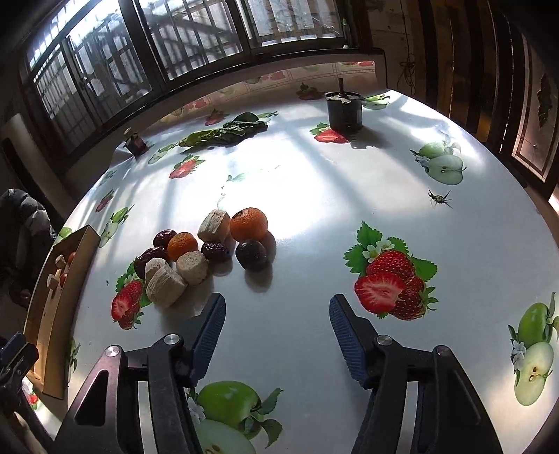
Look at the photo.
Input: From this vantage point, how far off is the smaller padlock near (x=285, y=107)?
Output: Not in the image.
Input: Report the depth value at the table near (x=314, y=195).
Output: Approximately 22.3 centimetres.
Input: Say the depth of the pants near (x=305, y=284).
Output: Not in the image.
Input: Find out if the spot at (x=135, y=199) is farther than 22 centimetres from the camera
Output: Yes.
